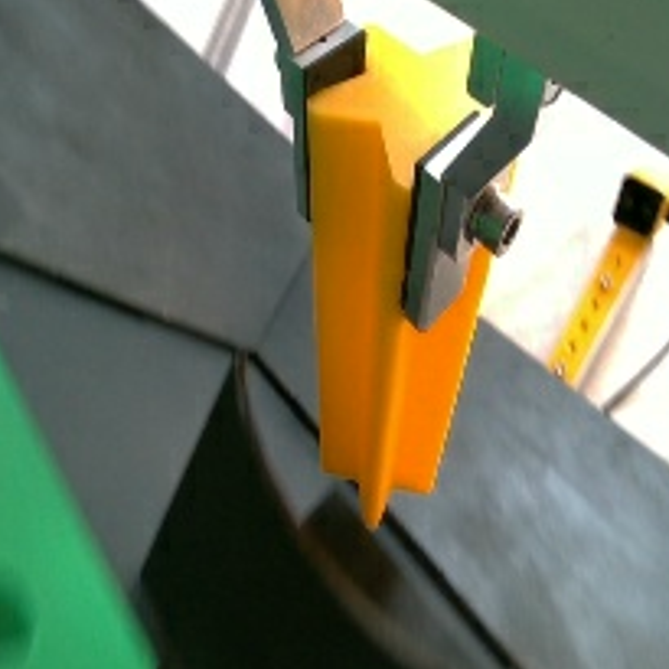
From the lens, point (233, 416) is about 18 cm away.
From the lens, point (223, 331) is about 46 cm away.
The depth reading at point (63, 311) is 33 cm.
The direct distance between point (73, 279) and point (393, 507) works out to 26 cm.
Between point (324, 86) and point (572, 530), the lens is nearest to point (324, 86).
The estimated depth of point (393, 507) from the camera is 39 cm.
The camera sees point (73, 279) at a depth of 35 cm.
